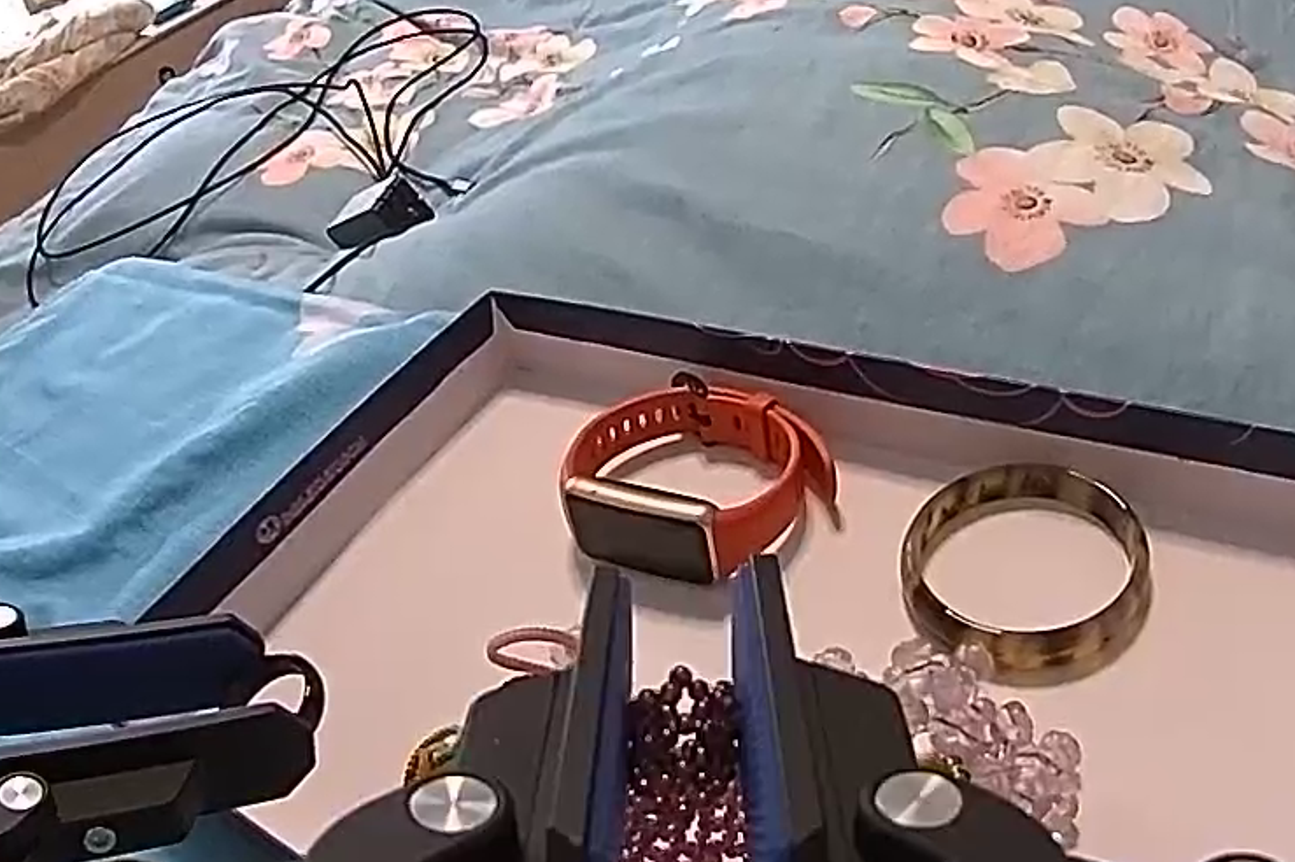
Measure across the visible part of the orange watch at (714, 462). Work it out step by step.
Physical size ≈ 6.8 cm
Edges: (580, 549), (792, 412)
Apparent size = sqrt((792 - 580)^2 + (549 - 412)^2) = 252 px
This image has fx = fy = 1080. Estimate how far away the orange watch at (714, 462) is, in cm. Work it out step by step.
Distance from the camera = focal length * physical size / apparent size = 1080 * 6.8 / 252 = 29.1 cm
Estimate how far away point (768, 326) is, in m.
0.487
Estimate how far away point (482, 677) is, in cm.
25.9
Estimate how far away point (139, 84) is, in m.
2.080
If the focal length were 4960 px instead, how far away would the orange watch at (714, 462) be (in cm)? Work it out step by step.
Distance from the camera = focal length * physical size / apparent size = 4960 * 6.8 / 252 = 133.8 cm
